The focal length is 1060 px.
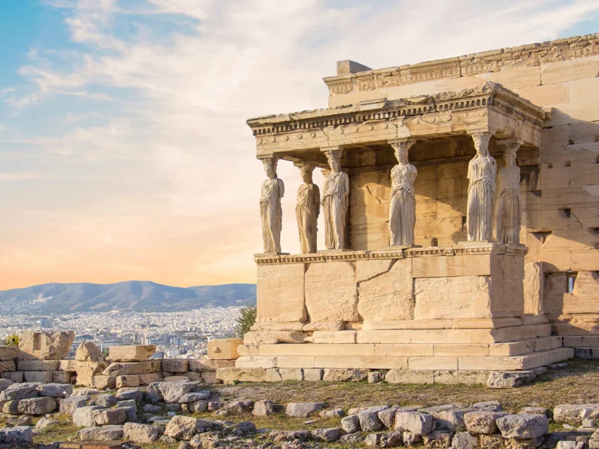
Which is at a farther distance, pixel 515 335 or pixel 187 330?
pixel 187 330

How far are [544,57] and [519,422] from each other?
357 inches

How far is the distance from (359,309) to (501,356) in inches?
108

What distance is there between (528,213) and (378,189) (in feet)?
9.80

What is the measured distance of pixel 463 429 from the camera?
507 inches

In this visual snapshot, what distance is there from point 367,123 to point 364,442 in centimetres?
658

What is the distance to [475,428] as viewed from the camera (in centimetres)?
1265

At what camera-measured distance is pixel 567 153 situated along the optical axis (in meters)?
18.8

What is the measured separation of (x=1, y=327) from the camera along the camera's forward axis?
7638 centimetres

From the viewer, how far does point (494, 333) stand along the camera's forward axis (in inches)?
642

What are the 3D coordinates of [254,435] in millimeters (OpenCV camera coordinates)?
(-588, 2736, 13750)

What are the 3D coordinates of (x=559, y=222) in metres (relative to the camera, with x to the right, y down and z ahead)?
(4.62, -0.04, 18.81)

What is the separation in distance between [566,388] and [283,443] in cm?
427

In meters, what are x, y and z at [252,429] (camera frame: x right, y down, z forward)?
(-0.62, 2.69, 13.93)

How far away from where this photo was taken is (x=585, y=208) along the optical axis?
731 inches

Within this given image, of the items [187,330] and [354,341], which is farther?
[187,330]

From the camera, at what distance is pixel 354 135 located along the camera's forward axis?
18.1 metres

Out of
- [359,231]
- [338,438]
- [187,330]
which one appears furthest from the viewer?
[187,330]

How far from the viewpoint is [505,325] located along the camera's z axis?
16.8 meters

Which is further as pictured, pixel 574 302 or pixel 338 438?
pixel 574 302

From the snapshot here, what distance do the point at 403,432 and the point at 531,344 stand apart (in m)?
4.74

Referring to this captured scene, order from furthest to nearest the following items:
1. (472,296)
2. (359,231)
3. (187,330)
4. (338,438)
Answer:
(187,330)
(359,231)
(472,296)
(338,438)

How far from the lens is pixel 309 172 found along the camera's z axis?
19.5m
